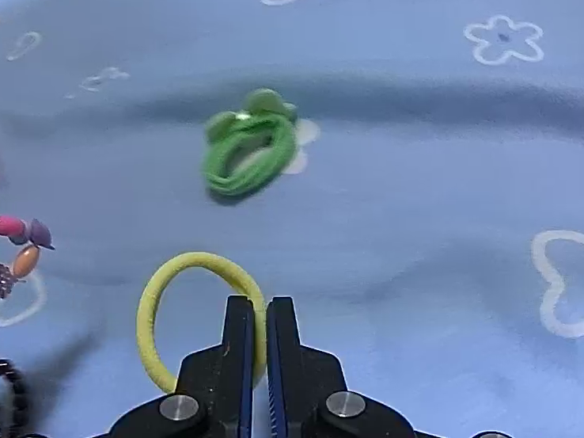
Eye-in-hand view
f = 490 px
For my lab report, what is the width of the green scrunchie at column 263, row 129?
The green scrunchie at column 263, row 129: about 5 centimetres.
